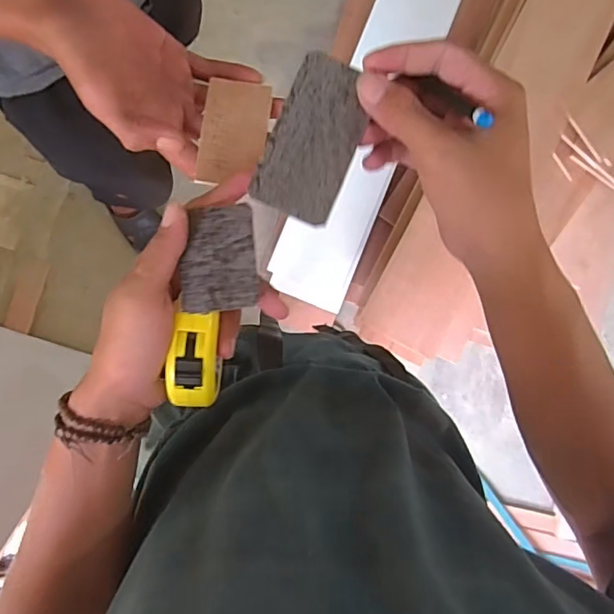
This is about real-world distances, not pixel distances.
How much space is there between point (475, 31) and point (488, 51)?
14.09 inches

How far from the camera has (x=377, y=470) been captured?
32.9 cm

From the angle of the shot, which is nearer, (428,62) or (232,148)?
(428,62)

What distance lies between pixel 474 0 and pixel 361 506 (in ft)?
5.902

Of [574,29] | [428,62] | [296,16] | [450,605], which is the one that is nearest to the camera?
[450,605]

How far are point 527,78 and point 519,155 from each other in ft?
3.946

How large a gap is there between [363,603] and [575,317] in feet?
0.657

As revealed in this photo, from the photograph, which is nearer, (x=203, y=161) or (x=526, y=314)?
(x=526, y=314)

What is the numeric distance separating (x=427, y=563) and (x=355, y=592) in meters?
0.040

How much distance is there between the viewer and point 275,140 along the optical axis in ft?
0.967

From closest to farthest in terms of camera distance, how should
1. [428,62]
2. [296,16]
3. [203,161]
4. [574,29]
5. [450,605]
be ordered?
[450,605], [428,62], [203,161], [574,29], [296,16]

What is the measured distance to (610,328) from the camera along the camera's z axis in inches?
64.07

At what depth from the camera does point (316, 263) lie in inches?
54.10

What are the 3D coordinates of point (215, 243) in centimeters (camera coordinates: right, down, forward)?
(-5.7, -4.0, 31.8)

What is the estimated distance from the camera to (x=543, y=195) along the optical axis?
148.8cm

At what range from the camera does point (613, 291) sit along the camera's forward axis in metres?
1.636

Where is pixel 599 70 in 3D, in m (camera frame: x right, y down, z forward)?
(0.831, -0.670, 1.456)

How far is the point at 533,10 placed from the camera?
4.241 feet

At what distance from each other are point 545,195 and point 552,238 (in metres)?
0.129

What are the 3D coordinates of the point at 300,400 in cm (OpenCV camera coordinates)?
(-0.5, 7.1, 39.1)

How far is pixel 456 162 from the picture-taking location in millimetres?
271

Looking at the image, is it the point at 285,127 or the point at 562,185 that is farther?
the point at 562,185

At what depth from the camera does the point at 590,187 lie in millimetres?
1520
